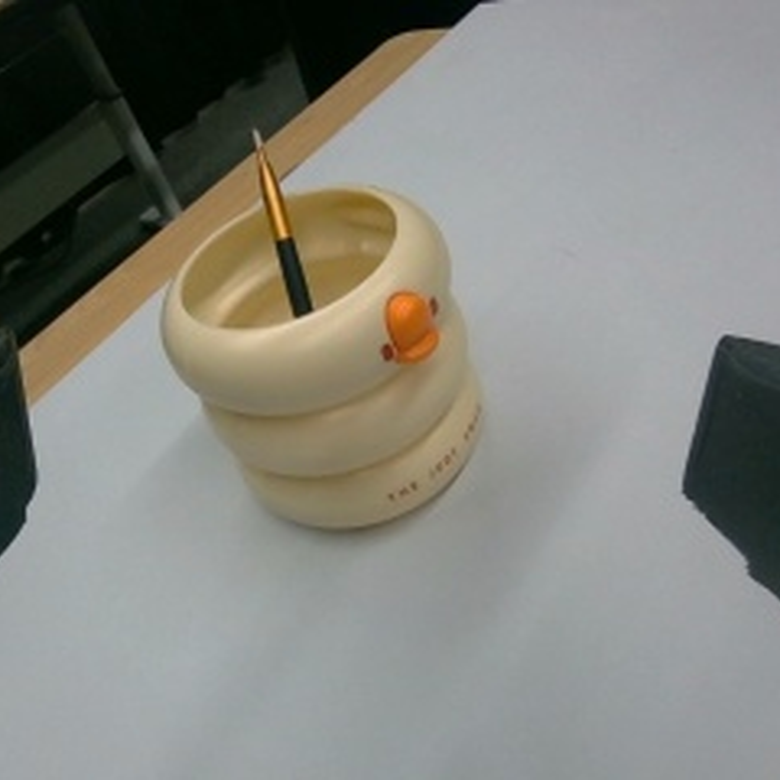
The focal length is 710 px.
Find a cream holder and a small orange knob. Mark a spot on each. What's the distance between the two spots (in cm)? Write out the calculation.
Cream holder: pixel (339, 391), depth ≈ 21.6 cm
Small orange knob: pixel (411, 329), depth ≈ 21.0 cm
Gap across the image ≈ 2.8 cm
Depth gap = 21.6 - 21.0 = 0.6 cm
Total distance = sqrt(gap across the image^2 + depth gap^2) = sqrt(2.8^2 + 0.6^2) = 2.9 cm
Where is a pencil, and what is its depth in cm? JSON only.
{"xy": [290, 268], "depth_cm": 26.7}
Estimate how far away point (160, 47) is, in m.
2.495
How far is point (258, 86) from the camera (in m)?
2.854
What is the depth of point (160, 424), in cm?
35.5
